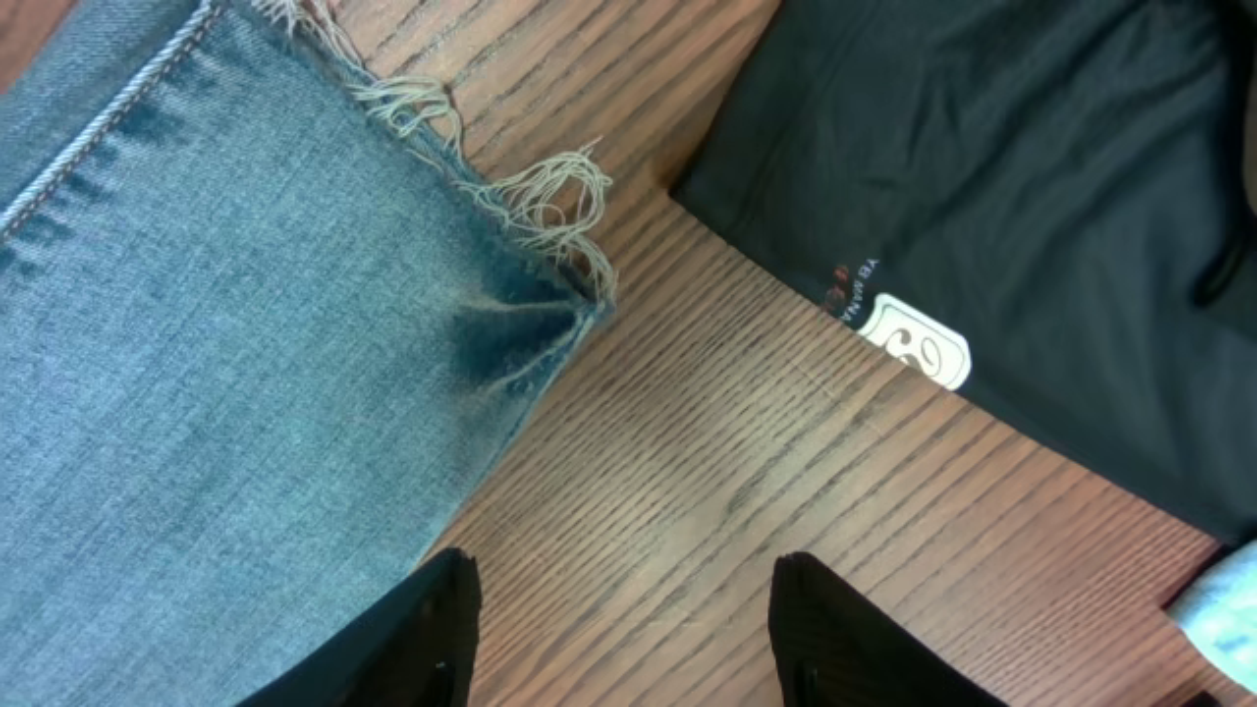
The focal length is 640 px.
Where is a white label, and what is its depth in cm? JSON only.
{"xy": [900, 330], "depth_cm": 17.6}
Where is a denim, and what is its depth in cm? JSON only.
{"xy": [289, 334], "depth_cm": 16.1}
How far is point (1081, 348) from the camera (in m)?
0.183
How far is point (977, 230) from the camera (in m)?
0.169
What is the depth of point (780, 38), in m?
0.150
